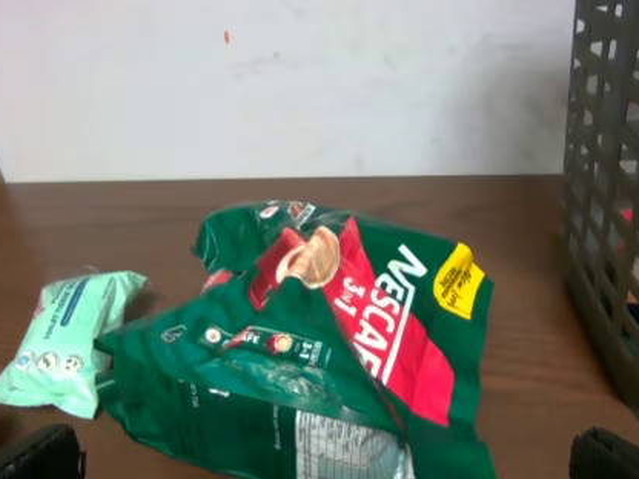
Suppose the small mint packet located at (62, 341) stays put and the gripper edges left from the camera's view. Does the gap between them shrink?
yes
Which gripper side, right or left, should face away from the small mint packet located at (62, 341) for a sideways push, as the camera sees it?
right
